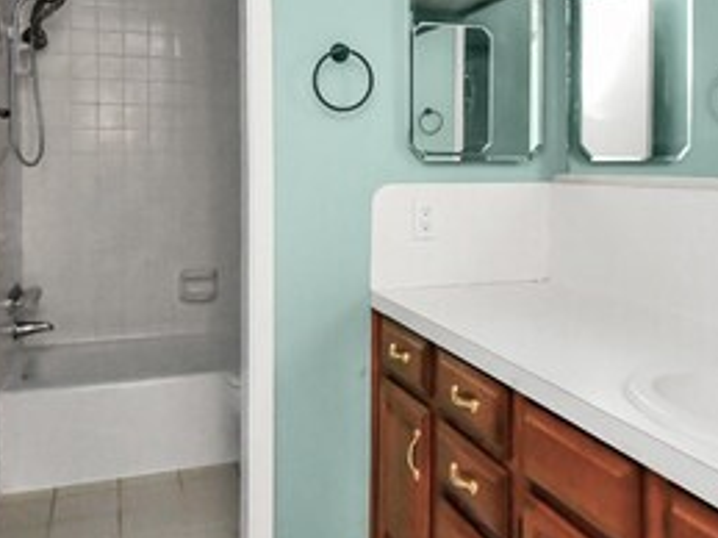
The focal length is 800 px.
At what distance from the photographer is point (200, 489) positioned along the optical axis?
9.84 ft

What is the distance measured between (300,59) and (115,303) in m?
2.01

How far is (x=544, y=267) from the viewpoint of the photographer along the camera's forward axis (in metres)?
2.28

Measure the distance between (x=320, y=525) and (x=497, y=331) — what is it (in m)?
0.90

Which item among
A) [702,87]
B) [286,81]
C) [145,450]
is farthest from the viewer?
[145,450]

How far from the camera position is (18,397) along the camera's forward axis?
2.99 meters

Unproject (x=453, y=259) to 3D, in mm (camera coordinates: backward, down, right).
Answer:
(-2216, -34, 270)

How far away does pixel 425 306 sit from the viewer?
1939 millimetres

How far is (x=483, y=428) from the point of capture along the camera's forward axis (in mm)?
1544

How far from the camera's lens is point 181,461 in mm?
3181

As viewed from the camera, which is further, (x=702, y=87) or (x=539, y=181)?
(x=539, y=181)

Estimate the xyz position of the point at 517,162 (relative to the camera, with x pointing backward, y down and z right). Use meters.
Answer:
(-2.24, -0.31, 0.46)

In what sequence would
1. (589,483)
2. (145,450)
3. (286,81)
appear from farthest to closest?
(145,450) > (286,81) > (589,483)

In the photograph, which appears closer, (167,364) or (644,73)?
(644,73)

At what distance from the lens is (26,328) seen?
320 centimetres

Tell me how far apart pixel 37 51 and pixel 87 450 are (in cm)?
164

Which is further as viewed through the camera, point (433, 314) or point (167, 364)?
point (167, 364)

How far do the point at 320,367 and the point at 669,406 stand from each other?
3.74 ft

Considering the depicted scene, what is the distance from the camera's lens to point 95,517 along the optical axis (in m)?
2.80

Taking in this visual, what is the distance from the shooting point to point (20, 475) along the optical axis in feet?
9.92

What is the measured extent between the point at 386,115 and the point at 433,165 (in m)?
0.19

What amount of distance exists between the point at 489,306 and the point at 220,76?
7.32ft

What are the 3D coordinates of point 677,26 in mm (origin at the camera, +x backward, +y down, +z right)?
(-1775, -572, 755)
